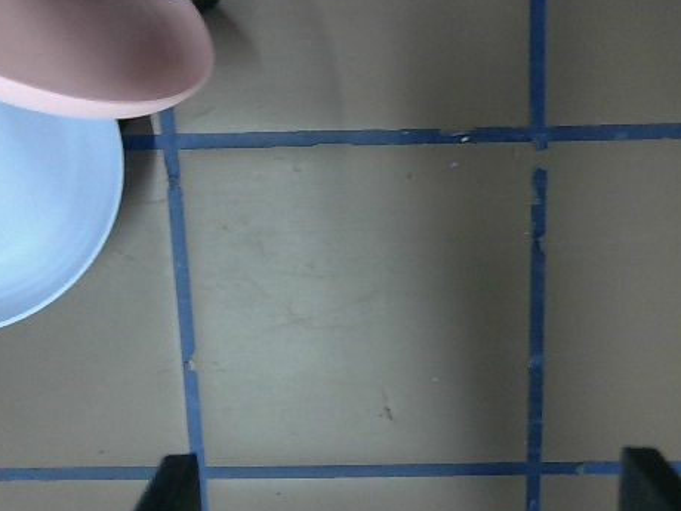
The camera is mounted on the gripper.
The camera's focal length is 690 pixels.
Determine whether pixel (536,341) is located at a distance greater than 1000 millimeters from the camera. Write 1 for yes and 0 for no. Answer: 0
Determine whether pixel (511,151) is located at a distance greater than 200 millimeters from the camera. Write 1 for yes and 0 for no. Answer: 1
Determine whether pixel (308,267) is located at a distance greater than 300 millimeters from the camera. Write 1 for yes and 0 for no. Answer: 1
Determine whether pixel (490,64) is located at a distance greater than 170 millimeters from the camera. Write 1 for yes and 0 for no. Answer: 1
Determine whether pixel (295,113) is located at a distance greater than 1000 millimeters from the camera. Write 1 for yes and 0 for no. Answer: 0
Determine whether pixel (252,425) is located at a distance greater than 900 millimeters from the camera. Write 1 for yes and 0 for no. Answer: 0
